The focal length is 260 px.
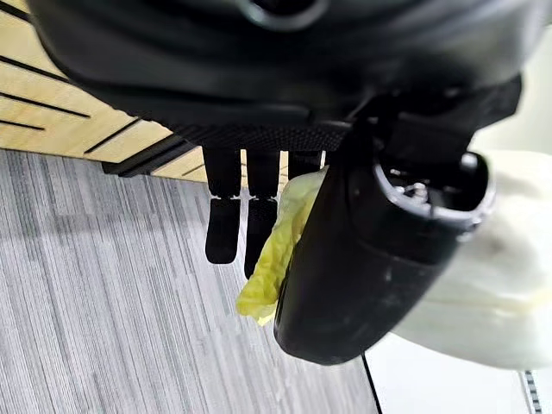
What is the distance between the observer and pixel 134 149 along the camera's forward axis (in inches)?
27.50

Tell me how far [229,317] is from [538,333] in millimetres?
1176

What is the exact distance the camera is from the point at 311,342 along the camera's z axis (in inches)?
3.26

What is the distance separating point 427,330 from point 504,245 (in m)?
0.037

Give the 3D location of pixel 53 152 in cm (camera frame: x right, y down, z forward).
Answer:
(-55.0, -15.2, 60.9)

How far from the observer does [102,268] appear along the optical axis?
730mm

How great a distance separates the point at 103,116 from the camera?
519 millimetres

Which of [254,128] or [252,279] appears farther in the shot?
[252,279]

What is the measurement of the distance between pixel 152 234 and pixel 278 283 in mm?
928

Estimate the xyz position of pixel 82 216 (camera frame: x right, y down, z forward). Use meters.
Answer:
(-0.568, -0.002, 0.718)

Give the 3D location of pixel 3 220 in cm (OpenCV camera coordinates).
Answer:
(-63.3, 0.6, 57.0)

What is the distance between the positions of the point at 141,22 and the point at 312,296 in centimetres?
6.9

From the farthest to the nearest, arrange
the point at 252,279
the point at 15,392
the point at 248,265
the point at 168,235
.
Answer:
1. the point at 168,235
2. the point at 15,392
3. the point at 248,265
4. the point at 252,279

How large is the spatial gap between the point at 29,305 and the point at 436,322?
0.807 meters

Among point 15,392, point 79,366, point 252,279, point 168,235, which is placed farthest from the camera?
point 168,235

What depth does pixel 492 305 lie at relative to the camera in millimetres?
78

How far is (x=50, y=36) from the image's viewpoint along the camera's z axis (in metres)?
0.045

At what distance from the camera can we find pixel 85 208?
73.1 cm

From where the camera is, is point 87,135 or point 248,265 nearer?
point 248,265

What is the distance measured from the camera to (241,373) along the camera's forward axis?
110.1 cm

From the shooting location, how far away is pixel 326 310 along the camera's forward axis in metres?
0.074
